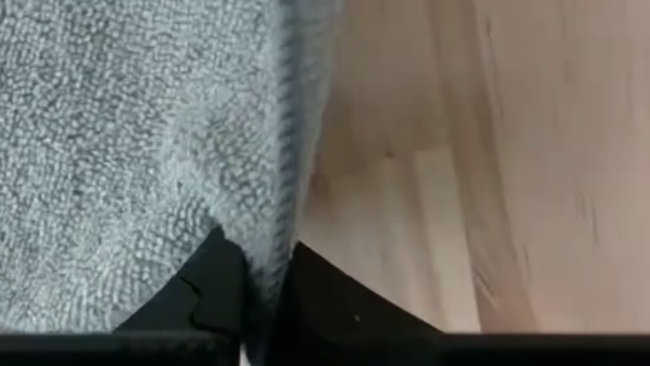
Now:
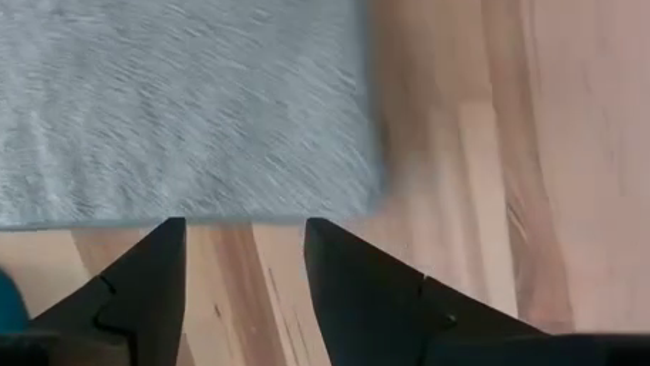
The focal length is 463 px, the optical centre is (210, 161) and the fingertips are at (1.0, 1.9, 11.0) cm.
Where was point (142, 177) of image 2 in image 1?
[26, 266]
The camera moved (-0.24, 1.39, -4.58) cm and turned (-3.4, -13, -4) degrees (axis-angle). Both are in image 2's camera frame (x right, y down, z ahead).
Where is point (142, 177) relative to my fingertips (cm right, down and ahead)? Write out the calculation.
Match in image 1: (26, 266)
Lens distortion: small
With the camera's turn undone = (26, 266) rotated by (3.4, 13, 4) degrees = (135, 223)
Parallax in y = 223 - 177 = 46 px
Pixels from centre = 223 - 161 = 62 px
Depth = (focal length * move down - pixels from centre * move ahead) / parallax = (463 * 1.39 - 62 * (-4.58)) / 46 = (643.57 - (-283.96)) / 46 = 927.53 / 46 = 20.2 cm
Right of the camera = (x - centre x) * depth / focal length = (142 - 210) * 20.2 / 463 = -3.0 cm
Down from the camera = (y - centre y) * depth / focal length = (177 - 161) * 20.2 / 463 = 0.7 cm
From the fingertips = (right, down, depth) - fingertips = (-3.0, 0.7, 20.2) - (1.0, 1.9, 11.0) = (-4.0, -1.2, 9.2) cm
Between the fingers? no
